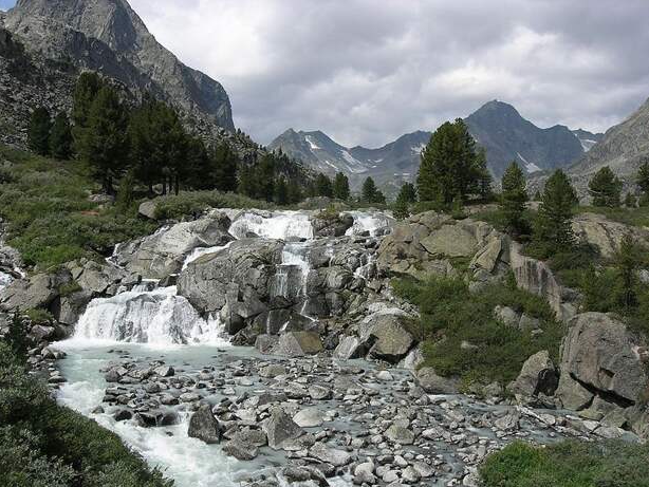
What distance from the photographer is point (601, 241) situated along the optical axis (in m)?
35.0

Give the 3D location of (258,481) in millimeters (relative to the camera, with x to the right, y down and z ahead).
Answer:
(-1930, 6950, 14453)

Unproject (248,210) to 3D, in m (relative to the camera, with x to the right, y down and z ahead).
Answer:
(-8.36, -3.62, 54.79)

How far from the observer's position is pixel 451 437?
18000 millimetres

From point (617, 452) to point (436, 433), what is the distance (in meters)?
6.03

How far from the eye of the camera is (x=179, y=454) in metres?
16.1

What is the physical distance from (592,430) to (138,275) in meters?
32.1

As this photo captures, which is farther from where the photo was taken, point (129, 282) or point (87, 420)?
point (129, 282)

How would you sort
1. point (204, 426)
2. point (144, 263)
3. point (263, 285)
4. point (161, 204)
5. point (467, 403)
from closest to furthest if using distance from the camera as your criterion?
point (204, 426) < point (467, 403) < point (263, 285) < point (144, 263) < point (161, 204)

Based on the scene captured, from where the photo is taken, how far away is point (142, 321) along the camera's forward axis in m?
33.8

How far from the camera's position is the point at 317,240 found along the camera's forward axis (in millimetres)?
43751

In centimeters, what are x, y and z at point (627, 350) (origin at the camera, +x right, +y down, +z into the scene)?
(1371, 484, 2241)

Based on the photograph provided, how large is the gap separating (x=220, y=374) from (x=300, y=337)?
7446 millimetres

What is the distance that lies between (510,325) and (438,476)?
15.4 meters

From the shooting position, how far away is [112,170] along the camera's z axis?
6215cm

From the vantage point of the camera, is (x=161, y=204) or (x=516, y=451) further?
(x=161, y=204)

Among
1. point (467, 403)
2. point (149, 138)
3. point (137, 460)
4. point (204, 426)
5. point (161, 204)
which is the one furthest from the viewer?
point (149, 138)

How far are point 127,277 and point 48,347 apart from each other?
10452mm

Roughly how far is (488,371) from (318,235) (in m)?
27.1

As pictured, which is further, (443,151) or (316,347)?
(443,151)

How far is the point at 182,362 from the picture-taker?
27.5 m

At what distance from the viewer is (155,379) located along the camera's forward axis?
77.0 feet

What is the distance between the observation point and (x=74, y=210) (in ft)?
173
